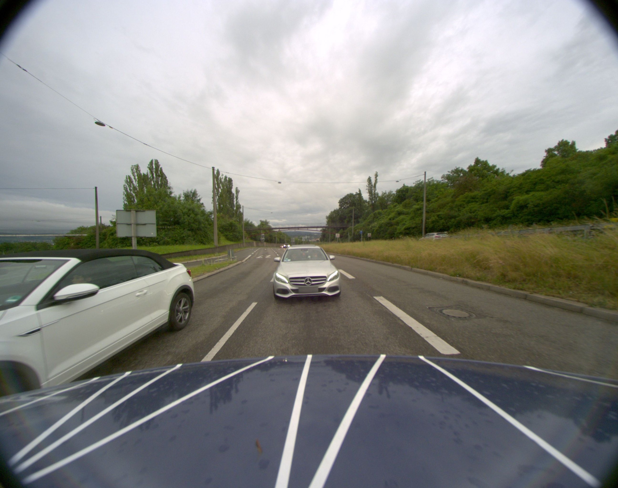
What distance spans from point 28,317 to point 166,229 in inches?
1314

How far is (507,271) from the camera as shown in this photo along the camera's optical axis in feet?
21.6

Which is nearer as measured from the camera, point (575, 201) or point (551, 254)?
point (551, 254)

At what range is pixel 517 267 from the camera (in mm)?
6654

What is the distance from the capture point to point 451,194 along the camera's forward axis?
4316 centimetres

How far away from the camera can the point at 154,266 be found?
12.4 ft

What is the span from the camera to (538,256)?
628 centimetres

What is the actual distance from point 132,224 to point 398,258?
15.0m

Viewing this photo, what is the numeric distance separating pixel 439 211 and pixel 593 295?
36066 mm

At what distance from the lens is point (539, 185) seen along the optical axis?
2407 cm

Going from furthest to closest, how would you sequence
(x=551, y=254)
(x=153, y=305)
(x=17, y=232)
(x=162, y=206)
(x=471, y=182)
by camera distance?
(x=17, y=232) > (x=471, y=182) > (x=162, y=206) > (x=551, y=254) > (x=153, y=305)

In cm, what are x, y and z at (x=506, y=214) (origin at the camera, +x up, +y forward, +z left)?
(362, 2424, -2189)

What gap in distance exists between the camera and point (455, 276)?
8023 mm

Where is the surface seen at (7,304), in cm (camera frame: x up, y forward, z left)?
(-75, 280, 390)

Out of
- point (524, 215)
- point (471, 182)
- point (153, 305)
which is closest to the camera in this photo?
point (153, 305)

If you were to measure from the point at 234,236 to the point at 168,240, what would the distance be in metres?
22.9

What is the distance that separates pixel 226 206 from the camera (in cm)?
7424

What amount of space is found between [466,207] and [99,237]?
53668 mm

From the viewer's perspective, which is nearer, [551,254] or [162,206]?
[551,254]

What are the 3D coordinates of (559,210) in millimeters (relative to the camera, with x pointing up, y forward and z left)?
(3260, 19961, -22909)

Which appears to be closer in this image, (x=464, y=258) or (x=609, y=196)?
(x=464, y=258)

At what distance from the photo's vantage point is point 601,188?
1635 centimetres

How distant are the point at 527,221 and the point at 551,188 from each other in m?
4.18
